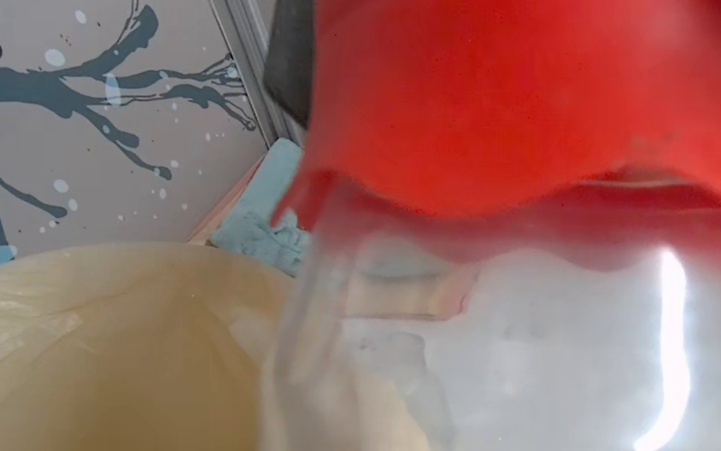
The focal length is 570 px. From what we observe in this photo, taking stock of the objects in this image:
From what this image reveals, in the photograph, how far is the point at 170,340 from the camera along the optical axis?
0.300 meters

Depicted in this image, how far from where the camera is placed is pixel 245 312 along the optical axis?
272mm

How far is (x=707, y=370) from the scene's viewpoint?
6.3cm

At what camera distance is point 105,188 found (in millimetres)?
714

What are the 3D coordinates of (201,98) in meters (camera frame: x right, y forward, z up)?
(-0.186, 0.833, 0.143)

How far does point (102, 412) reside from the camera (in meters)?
0.315

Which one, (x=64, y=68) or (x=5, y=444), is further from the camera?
(x=64, y=68)

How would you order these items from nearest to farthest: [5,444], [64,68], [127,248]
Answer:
[127,248] → [5,444] → [64,68]

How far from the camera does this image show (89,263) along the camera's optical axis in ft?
0.946

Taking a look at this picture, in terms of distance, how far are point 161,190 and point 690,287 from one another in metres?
0.768

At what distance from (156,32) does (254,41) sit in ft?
0.457

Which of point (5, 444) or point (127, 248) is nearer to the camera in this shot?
point (127, 248)

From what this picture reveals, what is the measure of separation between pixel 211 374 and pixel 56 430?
0.074 m

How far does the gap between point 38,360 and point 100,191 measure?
1.428 ft

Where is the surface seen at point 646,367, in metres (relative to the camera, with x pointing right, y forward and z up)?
(0.034, 0.061, -0.016)

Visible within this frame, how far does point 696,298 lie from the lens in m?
0.058

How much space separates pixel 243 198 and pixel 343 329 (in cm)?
73.5

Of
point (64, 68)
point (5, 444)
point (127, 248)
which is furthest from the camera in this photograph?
point (64, 68)

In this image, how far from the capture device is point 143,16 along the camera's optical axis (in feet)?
2.473

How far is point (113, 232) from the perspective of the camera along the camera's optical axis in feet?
2.365

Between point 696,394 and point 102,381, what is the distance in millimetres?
298

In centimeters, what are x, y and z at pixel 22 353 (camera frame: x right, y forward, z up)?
(-14.3, 29.6, -5.6)
